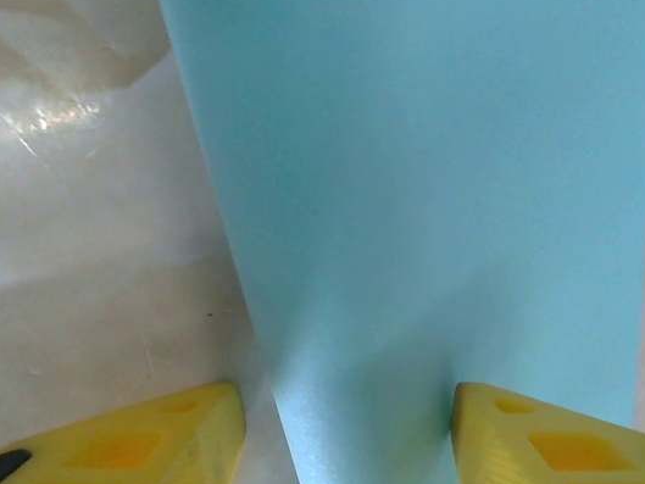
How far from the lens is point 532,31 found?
80 mm

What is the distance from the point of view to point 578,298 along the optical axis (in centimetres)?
10.6

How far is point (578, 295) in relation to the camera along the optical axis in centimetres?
10.5

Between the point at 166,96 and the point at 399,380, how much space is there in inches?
2.61

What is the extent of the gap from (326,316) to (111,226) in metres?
0.038

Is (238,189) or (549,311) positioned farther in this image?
(549,311)

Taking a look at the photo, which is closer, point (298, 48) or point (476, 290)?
point (298, 48)

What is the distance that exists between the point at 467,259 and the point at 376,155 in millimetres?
29

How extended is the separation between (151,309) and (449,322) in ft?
0.182

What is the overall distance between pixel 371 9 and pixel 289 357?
60 millimetres

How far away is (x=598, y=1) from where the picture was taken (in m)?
0.082

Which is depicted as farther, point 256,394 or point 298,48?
point 256,394

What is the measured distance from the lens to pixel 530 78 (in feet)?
0.273

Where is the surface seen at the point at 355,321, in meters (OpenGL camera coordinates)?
(0.006, -0.014, -0.088)

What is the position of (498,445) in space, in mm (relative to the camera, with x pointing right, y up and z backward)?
(25, -29, -67)

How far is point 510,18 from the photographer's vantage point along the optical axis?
7.8 cm

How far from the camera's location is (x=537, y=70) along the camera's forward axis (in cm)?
8.3

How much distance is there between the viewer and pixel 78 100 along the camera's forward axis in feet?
0.227

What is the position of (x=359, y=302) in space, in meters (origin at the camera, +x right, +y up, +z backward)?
(0.007, -0.011, -0.087)

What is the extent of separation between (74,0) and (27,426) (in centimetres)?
7.0

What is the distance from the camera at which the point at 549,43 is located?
0.082 m
